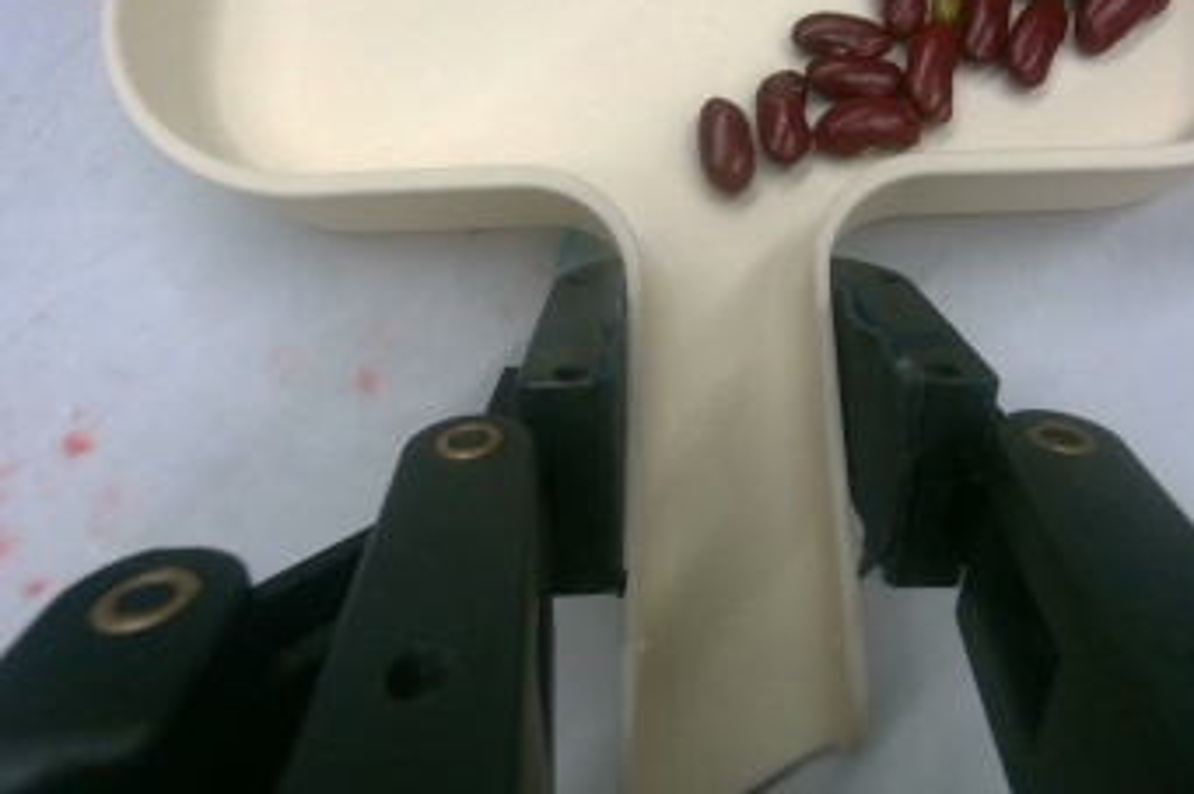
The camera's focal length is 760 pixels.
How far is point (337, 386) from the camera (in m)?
0.113
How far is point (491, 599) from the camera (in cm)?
4.3
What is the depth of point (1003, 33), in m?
0.104
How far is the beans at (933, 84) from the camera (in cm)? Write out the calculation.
Real span ≈ 1.4 cm
Opposite edges: (933, 22), (933, 124)
Apparent span = 124 − 22 = 102 px
Depth = focal length × real span ÷ apparent span = 760 × 1.4 ÷ 102 = 10.4 cm
